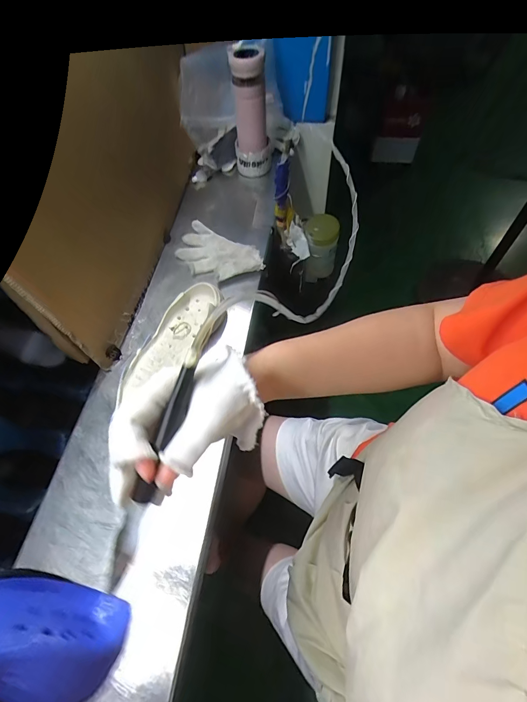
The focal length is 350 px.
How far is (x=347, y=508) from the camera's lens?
36.2 cm

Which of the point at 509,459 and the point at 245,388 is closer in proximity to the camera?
the point at 509,459

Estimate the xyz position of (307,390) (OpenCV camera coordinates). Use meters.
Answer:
(0.040, 0.036, 0.319)

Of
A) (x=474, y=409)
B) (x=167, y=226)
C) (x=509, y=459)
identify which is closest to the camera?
(x=509, y=459)

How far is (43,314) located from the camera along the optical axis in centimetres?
44.2

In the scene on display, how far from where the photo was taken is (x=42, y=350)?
639 millimetres

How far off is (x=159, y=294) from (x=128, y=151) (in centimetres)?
26.3

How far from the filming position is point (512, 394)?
20.2 centimetres

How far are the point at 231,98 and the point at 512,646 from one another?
0.942m

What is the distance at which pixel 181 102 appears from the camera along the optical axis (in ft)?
2.362

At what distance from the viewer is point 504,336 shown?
248 mm

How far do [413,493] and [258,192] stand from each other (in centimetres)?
77.7

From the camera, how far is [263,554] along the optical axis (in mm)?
811

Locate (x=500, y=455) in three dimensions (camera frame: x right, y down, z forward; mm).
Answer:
(127, 56, 188)

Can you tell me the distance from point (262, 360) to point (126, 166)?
0.574 metres

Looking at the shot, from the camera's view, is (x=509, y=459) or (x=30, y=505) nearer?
(x=509, y=459)

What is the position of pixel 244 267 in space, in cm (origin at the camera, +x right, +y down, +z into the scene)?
(-3.6, -16.1, 67.2)

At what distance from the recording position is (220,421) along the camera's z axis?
0.805 ft

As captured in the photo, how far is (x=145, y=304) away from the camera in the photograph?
2.177ft

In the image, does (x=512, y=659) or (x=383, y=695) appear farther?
(x=383, y=695)

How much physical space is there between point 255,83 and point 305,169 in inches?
16.28

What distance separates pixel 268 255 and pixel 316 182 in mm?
444

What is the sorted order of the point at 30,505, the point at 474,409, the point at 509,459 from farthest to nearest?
the point at 30,505, the point at 474,409, the point at 509,459
